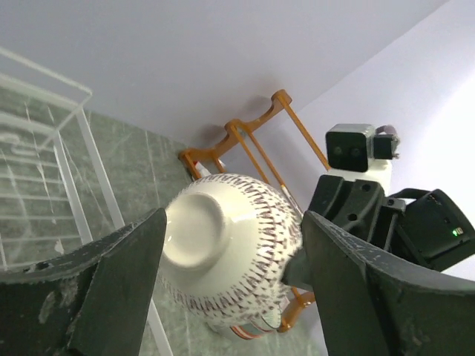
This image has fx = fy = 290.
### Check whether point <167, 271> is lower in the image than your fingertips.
Yes.

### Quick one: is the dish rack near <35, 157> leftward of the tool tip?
Yes.

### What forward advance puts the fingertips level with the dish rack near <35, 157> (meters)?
0.201 meters.

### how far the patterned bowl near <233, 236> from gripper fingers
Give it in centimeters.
2.9 centimeters.

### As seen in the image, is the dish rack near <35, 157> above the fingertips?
Yes.

